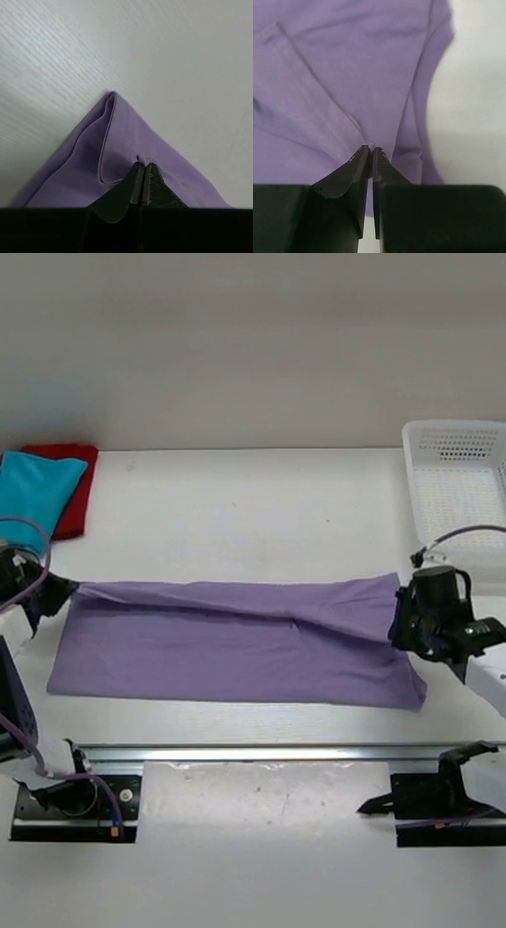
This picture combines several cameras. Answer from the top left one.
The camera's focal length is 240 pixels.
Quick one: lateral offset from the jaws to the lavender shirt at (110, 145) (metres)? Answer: 0.030 to the left
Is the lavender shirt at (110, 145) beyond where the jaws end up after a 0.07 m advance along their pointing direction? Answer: No
